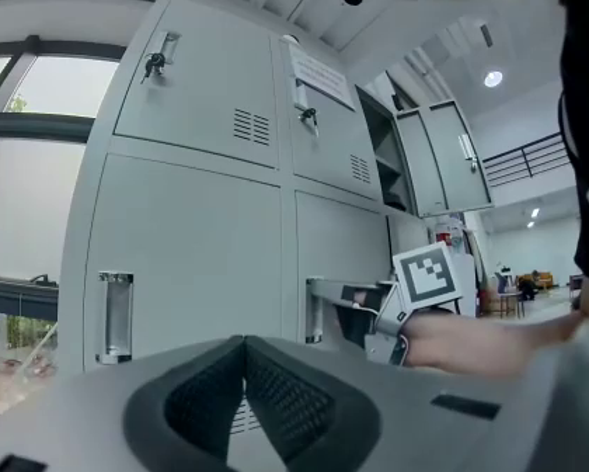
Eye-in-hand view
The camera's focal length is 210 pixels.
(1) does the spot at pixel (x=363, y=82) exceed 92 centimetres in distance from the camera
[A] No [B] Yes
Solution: B
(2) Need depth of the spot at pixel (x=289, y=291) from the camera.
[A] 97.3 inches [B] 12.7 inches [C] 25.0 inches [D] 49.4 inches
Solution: B
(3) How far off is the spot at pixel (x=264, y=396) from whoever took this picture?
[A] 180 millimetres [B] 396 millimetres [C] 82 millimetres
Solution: C
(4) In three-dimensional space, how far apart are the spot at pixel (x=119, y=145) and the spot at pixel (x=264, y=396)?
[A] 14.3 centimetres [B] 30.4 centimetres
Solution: B
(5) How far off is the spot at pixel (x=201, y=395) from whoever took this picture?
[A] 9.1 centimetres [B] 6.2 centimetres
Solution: B
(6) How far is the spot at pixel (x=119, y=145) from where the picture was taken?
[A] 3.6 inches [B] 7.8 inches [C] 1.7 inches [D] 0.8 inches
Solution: B
